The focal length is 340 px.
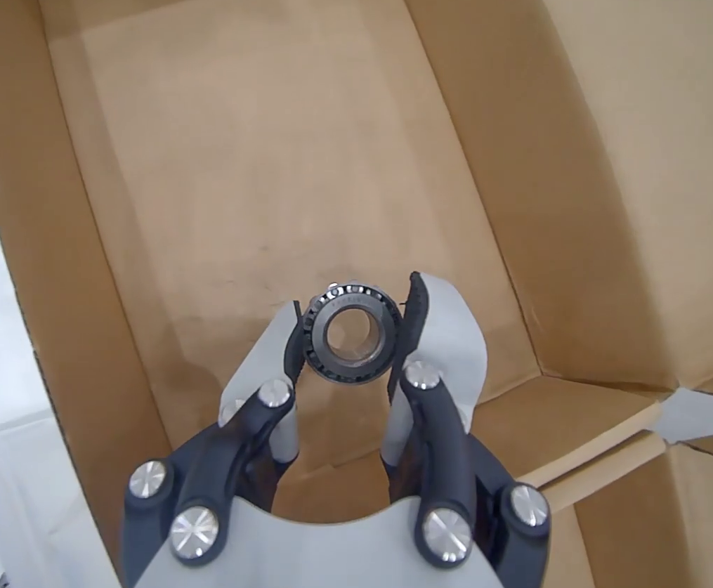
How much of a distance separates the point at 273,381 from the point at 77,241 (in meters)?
0.124

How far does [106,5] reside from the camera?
0.162 metres

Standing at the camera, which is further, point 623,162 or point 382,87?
point 382,87

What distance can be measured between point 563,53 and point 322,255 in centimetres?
13.2

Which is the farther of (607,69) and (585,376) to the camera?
(585,376)

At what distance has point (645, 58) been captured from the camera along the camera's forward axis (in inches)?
5.11

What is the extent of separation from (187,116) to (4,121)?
7.6 cm

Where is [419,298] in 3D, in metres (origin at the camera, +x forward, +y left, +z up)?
(0.108, -0.019, -0.001)

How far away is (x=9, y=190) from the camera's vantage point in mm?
107

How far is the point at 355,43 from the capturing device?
0.182 meters

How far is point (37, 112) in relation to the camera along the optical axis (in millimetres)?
136

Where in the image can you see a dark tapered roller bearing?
[352,339]

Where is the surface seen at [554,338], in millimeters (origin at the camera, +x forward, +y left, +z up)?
(168, -98, -22)

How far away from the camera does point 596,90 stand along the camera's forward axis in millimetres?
130

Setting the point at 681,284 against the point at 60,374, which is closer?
the point at 60,374

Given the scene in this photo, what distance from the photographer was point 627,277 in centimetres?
13.4

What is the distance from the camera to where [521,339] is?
0.604ft
